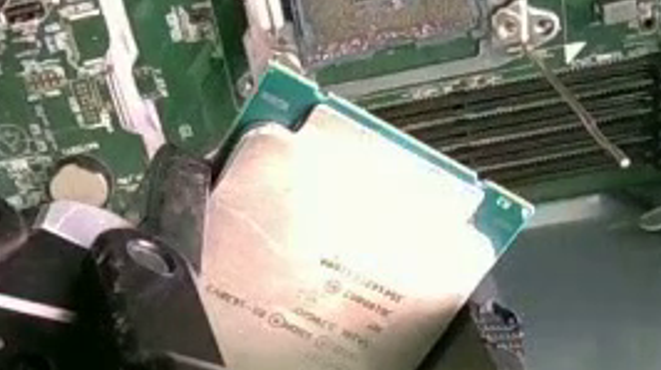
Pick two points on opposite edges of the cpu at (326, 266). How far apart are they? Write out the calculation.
Physical size ≈ 4.2 cm
Edges: (207, 196), (442, 334)
Size in pixels = sqrt((442 - 207)^2 + (334 - 196)^2) = 273 px
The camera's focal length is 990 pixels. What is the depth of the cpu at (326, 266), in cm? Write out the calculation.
Distance from the camera = focal length * physical size / size in pixels = 990 * 4.2 / 273 = 15.2 cm
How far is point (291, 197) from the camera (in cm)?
13.9
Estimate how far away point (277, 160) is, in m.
0.136
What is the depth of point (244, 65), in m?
0.318
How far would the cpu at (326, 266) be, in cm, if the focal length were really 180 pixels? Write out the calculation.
Distance from the camera = focal length * physical size / size in pixels = 180 * 4.2 / 273 = 2.8 cm
